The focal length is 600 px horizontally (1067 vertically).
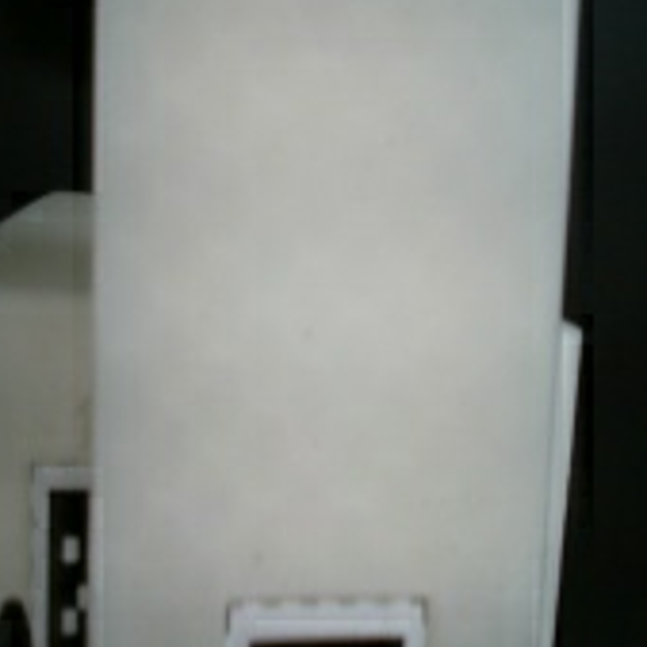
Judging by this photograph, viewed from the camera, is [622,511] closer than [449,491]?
No

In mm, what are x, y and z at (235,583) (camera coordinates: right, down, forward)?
(-11, 18, 73)

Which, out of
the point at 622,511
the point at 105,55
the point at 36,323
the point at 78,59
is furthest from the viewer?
the point at 622,511

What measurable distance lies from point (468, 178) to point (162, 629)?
4.9 centimetres

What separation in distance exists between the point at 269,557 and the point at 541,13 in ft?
0.168

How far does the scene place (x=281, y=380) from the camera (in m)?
0.073

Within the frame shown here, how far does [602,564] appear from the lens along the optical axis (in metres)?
0.286

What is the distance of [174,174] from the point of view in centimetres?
6.8

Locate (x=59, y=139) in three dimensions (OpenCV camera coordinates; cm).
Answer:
(-9.7, -3.8, 21.8)

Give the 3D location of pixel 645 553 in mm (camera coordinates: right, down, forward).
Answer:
(149, 60, 290)

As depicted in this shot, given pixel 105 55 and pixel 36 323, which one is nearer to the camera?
pixel 105 55

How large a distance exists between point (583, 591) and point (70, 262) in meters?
0.251

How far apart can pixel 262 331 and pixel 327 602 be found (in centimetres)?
2.1

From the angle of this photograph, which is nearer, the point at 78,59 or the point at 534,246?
the point at 534,246

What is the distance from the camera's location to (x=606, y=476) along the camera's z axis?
28.2 centimetres

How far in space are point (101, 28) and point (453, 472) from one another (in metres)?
0.052

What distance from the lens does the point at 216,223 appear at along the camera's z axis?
0.228 feet

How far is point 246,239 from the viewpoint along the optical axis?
0.232 feet

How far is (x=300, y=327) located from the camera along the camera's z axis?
73 millimetres

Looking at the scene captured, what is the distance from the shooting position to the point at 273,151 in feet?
0.232

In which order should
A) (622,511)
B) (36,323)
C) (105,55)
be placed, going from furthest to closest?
(622,511) > (36,323) > (105,55)

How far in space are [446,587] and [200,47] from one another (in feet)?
0.161

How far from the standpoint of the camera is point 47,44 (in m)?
0.214
